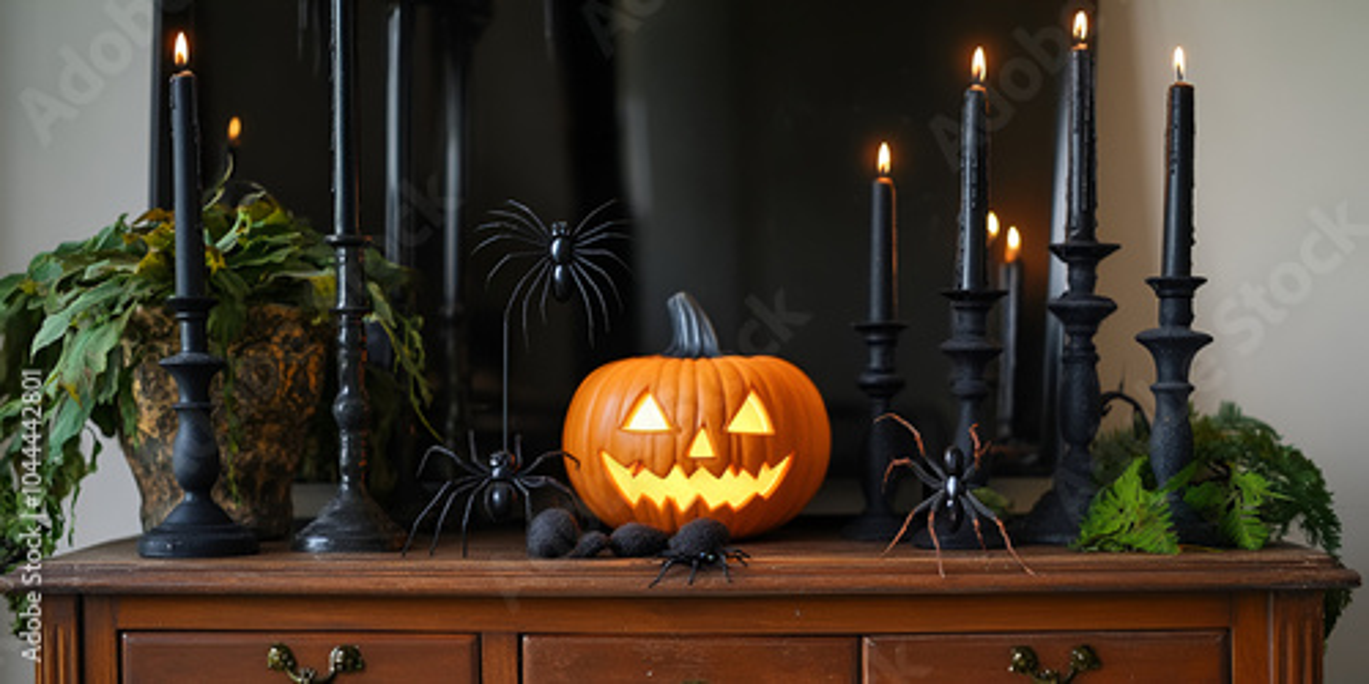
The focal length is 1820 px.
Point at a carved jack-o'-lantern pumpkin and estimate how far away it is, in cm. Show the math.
Location: (696, 436)
Edges: (565, 430), (830, 439)
Apparent size = sqrt((830 - 565)**2 + (439 - 430)**2) = 265 px
True size ~ 23.1 cm
Distance from the camera = focal length * true size / apparent size = 1820 * 23.1 / 265 = 158.6 cm
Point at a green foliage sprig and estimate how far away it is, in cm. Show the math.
Location: (1214, 491)
Edges: (1099, 480), (1332, 504)
Apparent size = sqrt((1332 - 1099)**2 + (504 - 480)**2) = 234 px
True size ~ 20.0 cm
Distance from the camera = focal length * true size / apparent size = 1820 * 20.0 / 234 = 155.6 cm
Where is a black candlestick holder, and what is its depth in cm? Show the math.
Location: (351, 425)
Edges: (351, 236), (351, 551)
Apparent size = 551 - 236 = 315 px
True size ~ 26.8 cm
Distance from the camera = focal length * true size / apparent size = 1820 * 26.8 / 315 = 154.8 cm
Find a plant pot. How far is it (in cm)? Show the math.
Location: (256, 417)
Edges: (149, 529), (302, 316)
Apparent size = sqrt((302 - 149)**2 + (529 - 316)**2) = 262 px
True size ~ 23.0 cm
Distance from the camera = focal length * true size / apparent size = 1820 * 23.0 / 262 = 159.8 cm
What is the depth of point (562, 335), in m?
1.784
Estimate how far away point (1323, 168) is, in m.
1.845
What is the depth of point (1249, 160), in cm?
185.1
